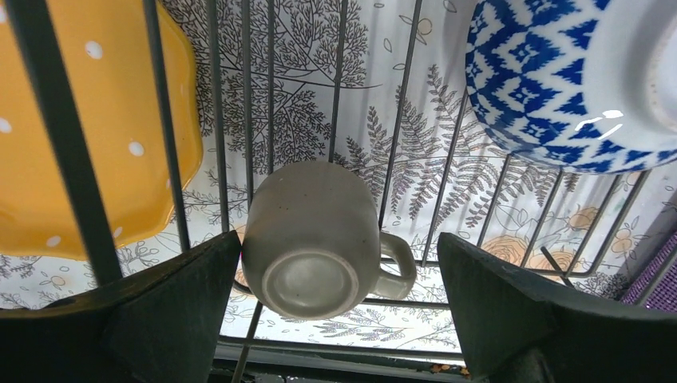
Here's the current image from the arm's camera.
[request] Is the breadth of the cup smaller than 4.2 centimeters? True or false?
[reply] False.
